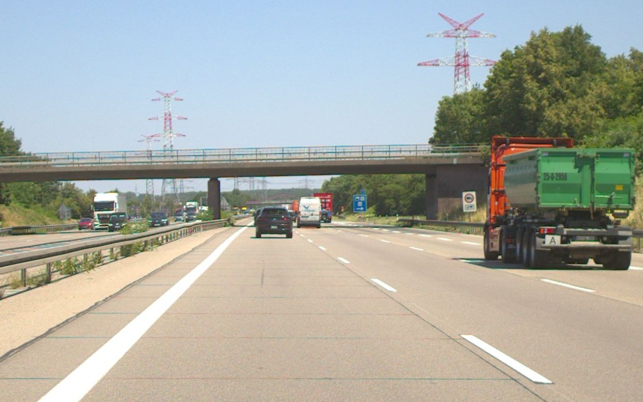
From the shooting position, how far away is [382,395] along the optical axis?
571 inches

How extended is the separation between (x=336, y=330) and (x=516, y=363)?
4.65 metres

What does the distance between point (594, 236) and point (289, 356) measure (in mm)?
28106

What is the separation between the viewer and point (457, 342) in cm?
2051

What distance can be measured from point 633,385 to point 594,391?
771 millimetres

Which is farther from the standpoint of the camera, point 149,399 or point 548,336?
point 548,336

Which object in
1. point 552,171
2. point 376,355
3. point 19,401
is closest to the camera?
point 19,401

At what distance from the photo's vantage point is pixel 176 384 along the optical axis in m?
15.3

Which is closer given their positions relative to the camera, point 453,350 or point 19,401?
point 19,401

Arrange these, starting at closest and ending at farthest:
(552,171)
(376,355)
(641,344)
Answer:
(376,355) → (641,344) → (552,171)

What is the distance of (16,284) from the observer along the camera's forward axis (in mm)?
30423

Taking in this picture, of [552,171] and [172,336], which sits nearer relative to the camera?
[172,336]

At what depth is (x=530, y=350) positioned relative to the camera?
64.5 feet

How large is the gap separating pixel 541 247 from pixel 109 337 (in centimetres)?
2917

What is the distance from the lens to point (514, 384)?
15.7 metres

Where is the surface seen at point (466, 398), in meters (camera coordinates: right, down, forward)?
(1.17, 1.58, 14.53)

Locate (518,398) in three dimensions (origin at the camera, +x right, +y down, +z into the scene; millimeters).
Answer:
(1601, 1588, 14604)

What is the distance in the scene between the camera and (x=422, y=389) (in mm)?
15198

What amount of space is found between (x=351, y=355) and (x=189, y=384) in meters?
3.82

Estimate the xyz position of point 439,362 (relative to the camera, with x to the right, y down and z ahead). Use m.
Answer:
(1.17, 1.59, 17.83)

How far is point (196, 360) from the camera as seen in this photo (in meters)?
17.8

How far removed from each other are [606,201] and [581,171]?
0.96 metres

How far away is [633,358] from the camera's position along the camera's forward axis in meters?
18.5
